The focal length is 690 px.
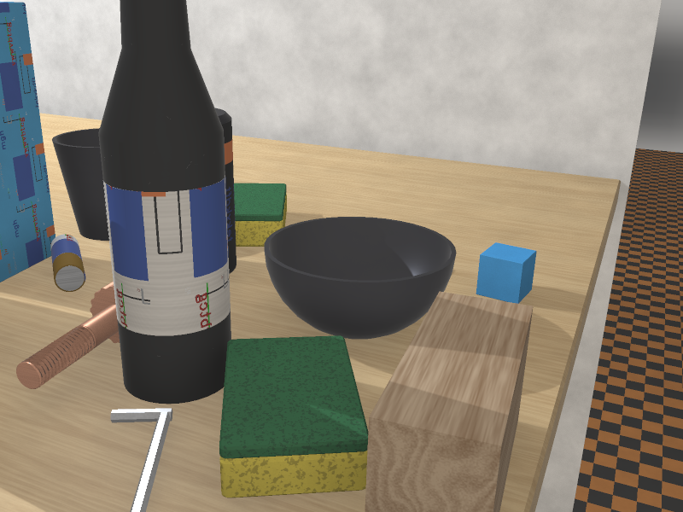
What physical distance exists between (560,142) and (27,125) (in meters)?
0.610

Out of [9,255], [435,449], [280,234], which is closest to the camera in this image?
[435,449]

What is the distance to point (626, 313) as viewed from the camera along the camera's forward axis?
6.847 ft

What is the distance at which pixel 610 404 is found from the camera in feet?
5.307

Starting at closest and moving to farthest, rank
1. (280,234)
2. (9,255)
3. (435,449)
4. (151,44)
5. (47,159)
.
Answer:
(435,449)
(151,44)
(280,234)
(9,255)
(47,159)

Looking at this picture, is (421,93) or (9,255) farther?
(421,93)

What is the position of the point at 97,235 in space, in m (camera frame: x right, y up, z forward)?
(-0.209, 0.018, 0.596)

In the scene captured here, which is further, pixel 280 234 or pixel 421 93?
pixel 421 93

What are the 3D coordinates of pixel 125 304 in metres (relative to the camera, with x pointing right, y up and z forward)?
(-0.110, -0.024, 0.352)

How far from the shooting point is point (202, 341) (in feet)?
1.180

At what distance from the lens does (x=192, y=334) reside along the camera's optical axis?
0.355 metres

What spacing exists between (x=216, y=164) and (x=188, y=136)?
0.075ft

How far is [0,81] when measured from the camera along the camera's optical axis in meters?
0.485

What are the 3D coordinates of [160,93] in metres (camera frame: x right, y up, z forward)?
(-0.083, 0.074, 0.316)

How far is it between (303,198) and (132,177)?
0.417 meters

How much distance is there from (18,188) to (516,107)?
59.2cm

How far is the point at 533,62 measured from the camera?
84.1cm

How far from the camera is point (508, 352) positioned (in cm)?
29.0

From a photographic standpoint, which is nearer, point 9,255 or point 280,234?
point 280,234

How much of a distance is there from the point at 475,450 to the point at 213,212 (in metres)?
0.177

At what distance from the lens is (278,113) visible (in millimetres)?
1004

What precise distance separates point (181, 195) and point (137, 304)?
0.202ft

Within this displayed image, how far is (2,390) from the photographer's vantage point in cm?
37.3
